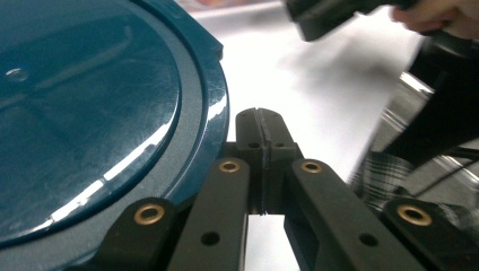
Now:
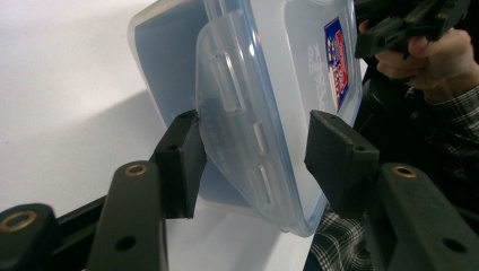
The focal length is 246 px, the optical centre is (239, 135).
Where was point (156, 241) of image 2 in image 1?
on the gripper
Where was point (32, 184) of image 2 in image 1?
out of view
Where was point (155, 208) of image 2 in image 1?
on the gripper
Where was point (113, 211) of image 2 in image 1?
on the gripper
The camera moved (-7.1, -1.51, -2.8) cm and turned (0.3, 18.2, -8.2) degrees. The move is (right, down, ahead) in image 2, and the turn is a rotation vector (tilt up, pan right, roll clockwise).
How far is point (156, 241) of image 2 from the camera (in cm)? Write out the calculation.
In image 1: it moves with the camera, so can't triangulate
Depth by eye: about 5.2 cm
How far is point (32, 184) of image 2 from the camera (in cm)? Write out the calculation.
In image 1: out of view, so can't triangulate
Depth by eye: about 10.3 cm
